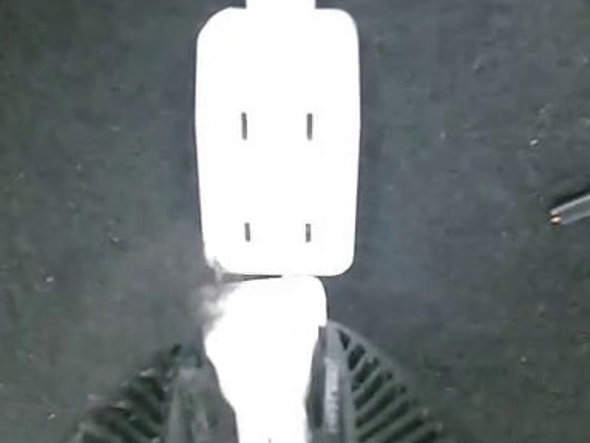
As far as I can tell, point x=115, y=236 is 15.9 cm from the camera.
Comparing how far the white outlet block at x=278, y=130 and point x=25, y=352 are from the camera, the farther is point x=25, y=352.
In camera coordinates, point x=158, y=62 has a depth of 14.2 cm.
